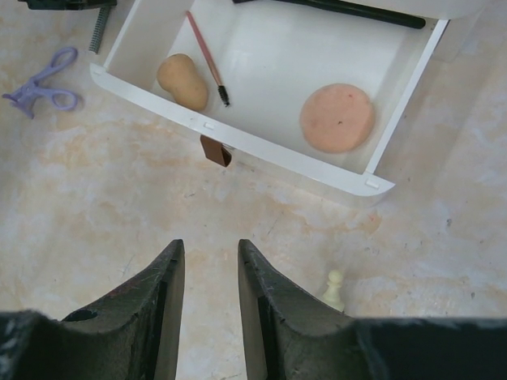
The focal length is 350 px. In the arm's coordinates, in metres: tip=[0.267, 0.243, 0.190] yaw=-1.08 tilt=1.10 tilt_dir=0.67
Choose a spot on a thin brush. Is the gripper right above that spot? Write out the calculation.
Thin brush: pixel (191, 18)
Going straight down, the gripper lands at: (278, 257)
Gap right in the image ≈ -0.079 m
Gap up in the image ≈ 0.244 m
Image right, in the arm's axes = (cos(yaw), sin(yaw)) = (cos(-1.08), sin(-1.08)) = (0.471, -0.882)
Image up, in the arm's axes = (-sin(yaw), cos(yaw)) = (0.882, 0.471)
Move = gap right · image right + gap up · image up = -0.079 · (0.471, -0.882) + 0.244 · (0.882, 0.471) = (0.178, 0.185) m
Target = tip + move = (0.267, 0.243) + (0.178, 0.185) = (0.445, 0.428) m
Distance to move = √(0.178² + 0.185²) = 0.257 m
Lined up (within 0.02 m)? 0.257 ≥ 0.02, so no
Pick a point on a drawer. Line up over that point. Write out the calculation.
Drawer: pixel (288, 49)
Going straight down, the gripper lands at: (278, 257)
Gap right in the image ≈ 0.018 m
Gap up in the image ≈ 0.191 m
Image right, in the arm's axes = (cos(yaw), sin(yaw)) = (cos(-1.08), sin(-1.08)) = (0.471, -0.882)
Image up, in the arm's axes = (-sin(yaw), cos(yaw)) = (0.882, 0.471)
Move = gap right · image right + gap up · image up = 0.018 · (0.471, -0.882) + 0.191 · (0.882, 0.471) = (0.177, 0.074) m
Target = tip + move = (0.267, 0.243) + (0.177, 0.074) = (0.444, 0.317) m
Distance to move = √(0.177² + 0.074²) = 0.192 m
Lined up before moving (within 0.02 m)? 0.192 ≥ 0.02, so no
